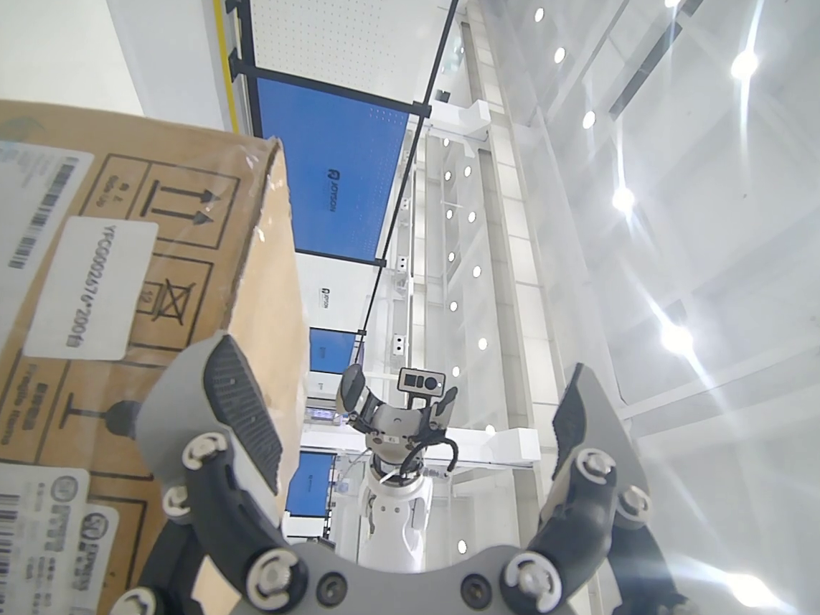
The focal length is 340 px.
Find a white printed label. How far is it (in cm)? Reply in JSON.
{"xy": [86, 310], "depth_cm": 10.2}
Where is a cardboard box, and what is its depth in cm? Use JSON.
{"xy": [137, 166], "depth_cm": 12.1}
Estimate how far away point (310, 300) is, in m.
3.733
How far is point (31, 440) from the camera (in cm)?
8.8
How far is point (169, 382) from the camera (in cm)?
8.6
